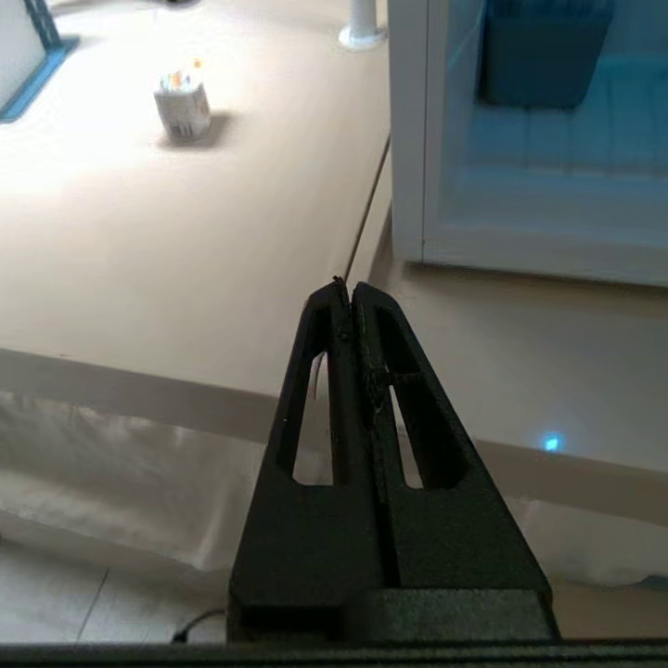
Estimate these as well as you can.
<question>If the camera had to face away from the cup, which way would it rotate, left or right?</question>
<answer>Right.</answer>
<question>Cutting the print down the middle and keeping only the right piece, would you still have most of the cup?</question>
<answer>No.</answer>
